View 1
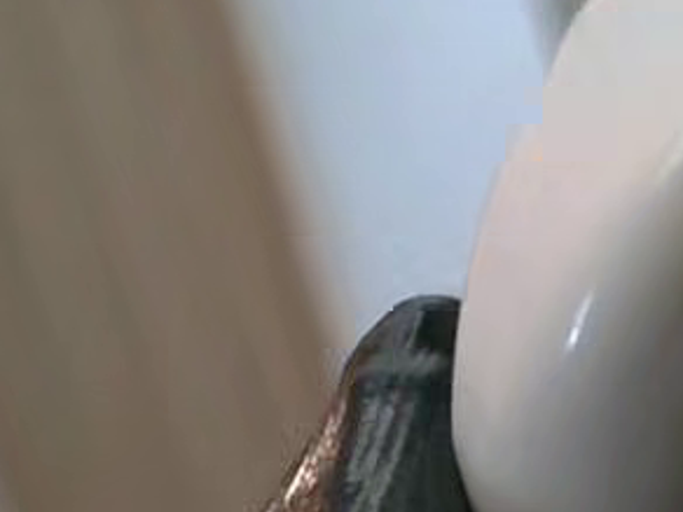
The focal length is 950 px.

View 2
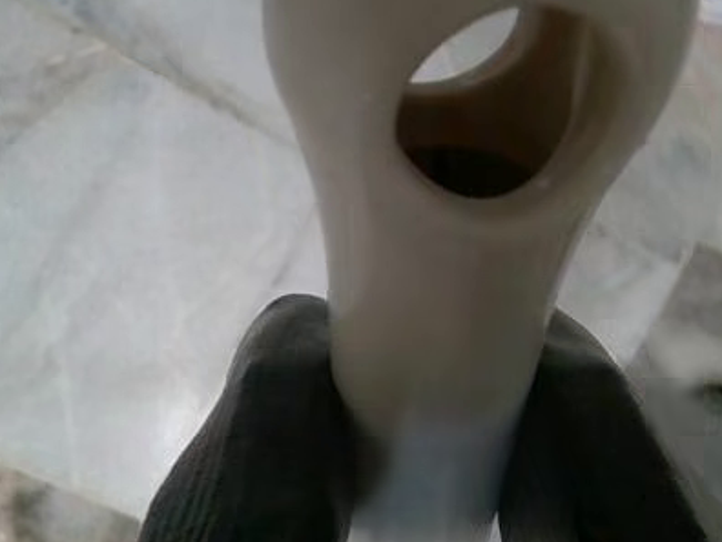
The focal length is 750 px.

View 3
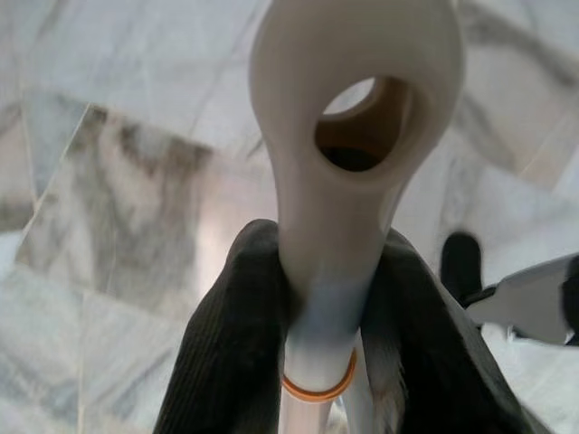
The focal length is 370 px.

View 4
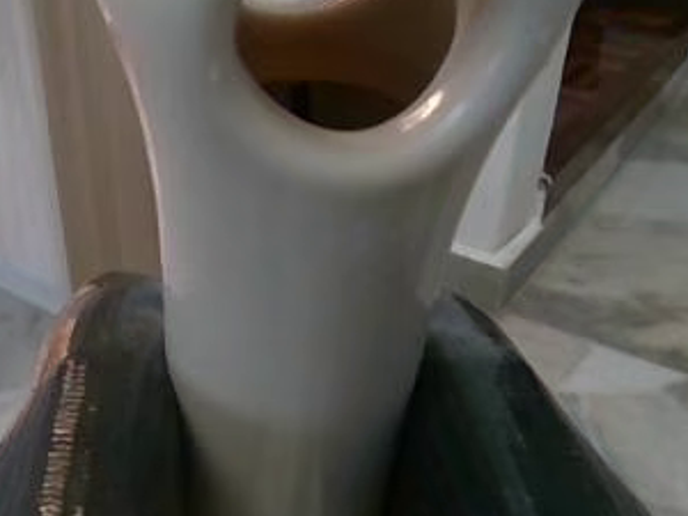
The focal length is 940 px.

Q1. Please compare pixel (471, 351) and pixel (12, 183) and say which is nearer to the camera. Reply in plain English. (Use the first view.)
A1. Pixel (471, 351) is closer to the camera.

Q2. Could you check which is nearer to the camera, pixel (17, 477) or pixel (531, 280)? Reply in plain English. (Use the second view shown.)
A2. Pixel (531, 280), I think.

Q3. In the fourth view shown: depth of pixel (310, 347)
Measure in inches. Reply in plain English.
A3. Close to 2.7 inches.

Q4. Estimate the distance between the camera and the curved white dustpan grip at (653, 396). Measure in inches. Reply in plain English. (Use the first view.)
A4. Estimated at 2.1 inches.

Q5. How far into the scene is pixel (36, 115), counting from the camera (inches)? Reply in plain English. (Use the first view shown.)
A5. About 38.0 inches.

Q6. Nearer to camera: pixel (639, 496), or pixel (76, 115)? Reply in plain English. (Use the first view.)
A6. It looks like pixel (639, 496) is nearer.

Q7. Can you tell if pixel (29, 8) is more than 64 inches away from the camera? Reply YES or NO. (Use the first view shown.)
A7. NO

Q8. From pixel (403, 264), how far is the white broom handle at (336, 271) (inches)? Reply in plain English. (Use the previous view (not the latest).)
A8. Just about 0.6 inches.

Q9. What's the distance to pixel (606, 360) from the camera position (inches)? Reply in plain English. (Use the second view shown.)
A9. It's 3.2 inches away.

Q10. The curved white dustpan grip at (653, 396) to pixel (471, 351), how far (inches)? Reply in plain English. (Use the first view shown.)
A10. About 0.5 inches.

